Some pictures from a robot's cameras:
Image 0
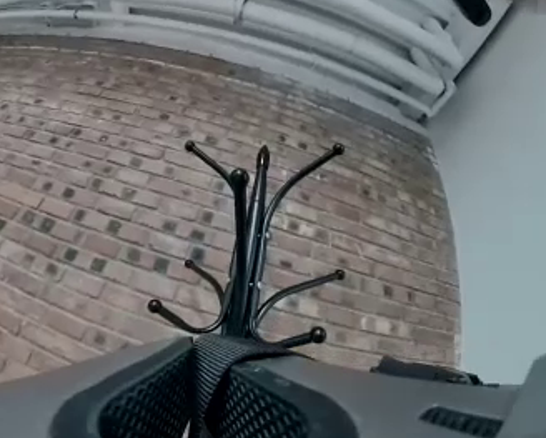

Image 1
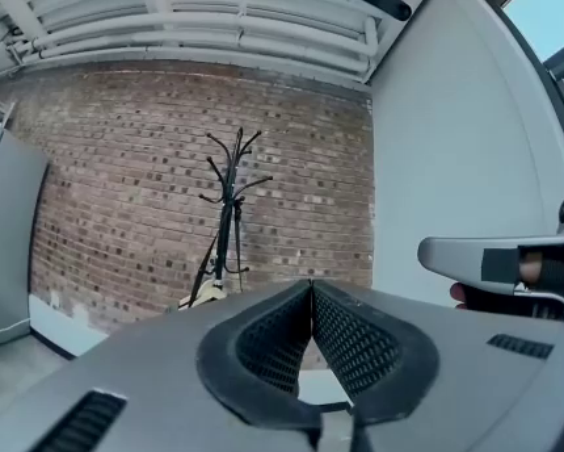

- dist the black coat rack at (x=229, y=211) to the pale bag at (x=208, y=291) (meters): 0.360
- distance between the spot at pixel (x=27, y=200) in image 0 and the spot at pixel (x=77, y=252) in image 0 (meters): 0.255
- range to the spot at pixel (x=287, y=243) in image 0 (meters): 0.764
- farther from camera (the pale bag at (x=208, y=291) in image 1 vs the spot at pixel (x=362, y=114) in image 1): spot at pixel (x=362, y=114) in image 1
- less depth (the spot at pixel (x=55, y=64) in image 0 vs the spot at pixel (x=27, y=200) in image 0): spot at pixel (x=27, y=200) in image 0
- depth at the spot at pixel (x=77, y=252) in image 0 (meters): 0.523
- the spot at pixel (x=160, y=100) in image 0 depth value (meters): 0.842
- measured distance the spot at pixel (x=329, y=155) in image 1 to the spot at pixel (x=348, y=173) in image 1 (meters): 0.180
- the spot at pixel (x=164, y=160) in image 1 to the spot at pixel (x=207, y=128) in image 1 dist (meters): 0.366
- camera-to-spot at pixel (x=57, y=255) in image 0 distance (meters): 0.497
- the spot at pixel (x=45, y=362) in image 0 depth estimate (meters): 0.388
